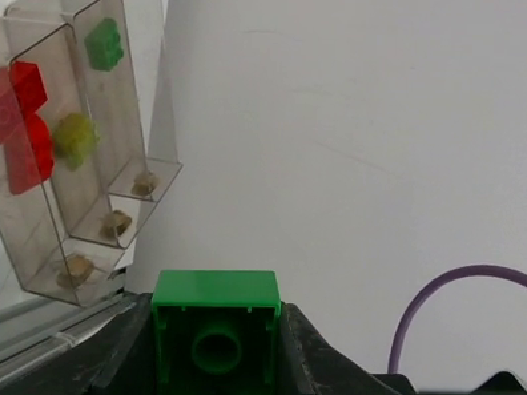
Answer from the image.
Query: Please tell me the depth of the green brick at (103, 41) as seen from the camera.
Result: about 47.0 centimeters
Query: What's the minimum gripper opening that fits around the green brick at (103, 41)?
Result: about 3.2 centimeters
